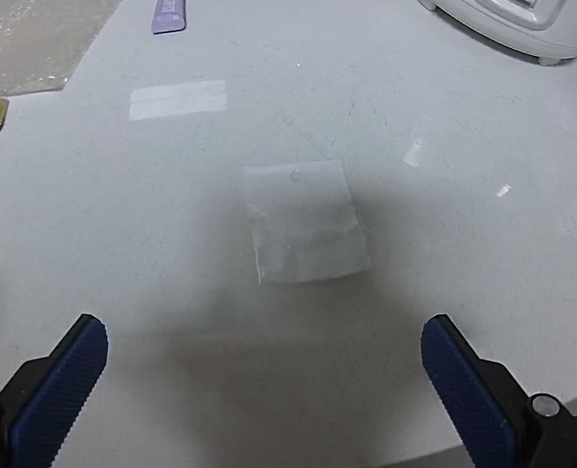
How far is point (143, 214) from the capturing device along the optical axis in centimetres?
22.0

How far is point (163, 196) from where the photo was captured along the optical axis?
0.739ft

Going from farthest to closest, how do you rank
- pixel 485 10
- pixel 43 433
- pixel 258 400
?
pixel 485 10 > pixel 258 400 > pixel 43 433

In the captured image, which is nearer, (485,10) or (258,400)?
(258,400)

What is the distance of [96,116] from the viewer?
24.6 cm

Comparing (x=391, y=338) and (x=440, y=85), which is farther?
(x=440, y=85)

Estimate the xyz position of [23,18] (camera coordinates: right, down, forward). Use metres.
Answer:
(-0.261, -0.211, 0.288)

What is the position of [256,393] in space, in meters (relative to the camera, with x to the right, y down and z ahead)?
(-0.015, 0.079, 0.188)

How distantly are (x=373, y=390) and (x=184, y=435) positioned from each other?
0.10 metres

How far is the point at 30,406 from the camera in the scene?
0.06m

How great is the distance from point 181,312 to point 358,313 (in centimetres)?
9.3

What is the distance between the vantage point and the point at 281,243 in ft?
0.72

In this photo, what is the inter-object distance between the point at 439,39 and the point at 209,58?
0.641 ft

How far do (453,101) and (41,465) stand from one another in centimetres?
30.8

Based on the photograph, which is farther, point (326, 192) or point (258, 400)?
point (326, 192)

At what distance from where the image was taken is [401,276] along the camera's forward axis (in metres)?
0.21

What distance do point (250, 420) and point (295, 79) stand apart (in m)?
0.22

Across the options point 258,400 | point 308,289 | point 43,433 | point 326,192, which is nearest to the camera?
point 43,433

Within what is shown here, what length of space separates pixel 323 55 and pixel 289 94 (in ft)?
0.16

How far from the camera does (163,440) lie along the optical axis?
0.17 m

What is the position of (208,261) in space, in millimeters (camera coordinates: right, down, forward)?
(-43, 15, 212)

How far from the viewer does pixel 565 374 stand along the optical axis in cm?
19.5

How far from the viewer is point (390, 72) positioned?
275 mm
